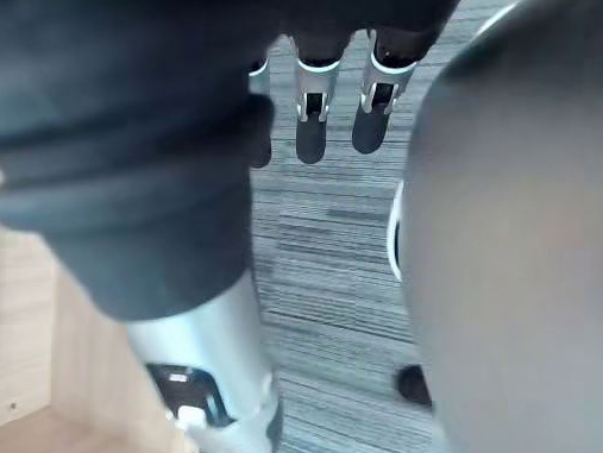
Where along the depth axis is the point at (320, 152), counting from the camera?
20 centimeters.

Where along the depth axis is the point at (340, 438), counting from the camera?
61 centimeters.

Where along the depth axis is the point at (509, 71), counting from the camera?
9 centimeters.

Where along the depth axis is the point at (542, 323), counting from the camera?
7 centimeters.

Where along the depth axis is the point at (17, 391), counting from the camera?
66 centimeters.

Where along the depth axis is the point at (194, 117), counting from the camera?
5 centimeters.

